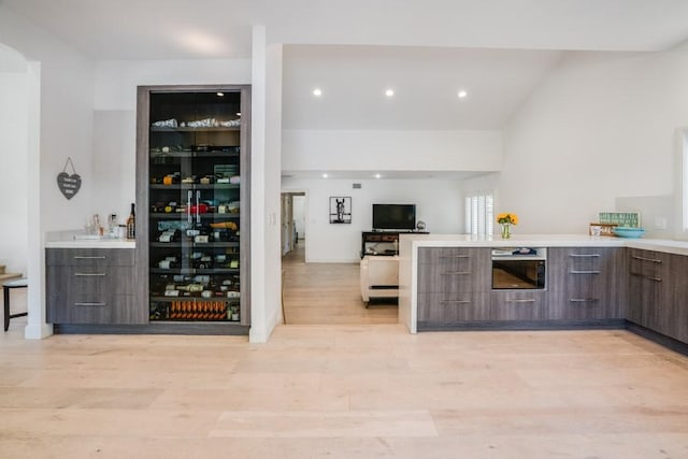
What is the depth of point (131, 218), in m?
3.561
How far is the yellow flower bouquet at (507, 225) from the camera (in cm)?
376.4
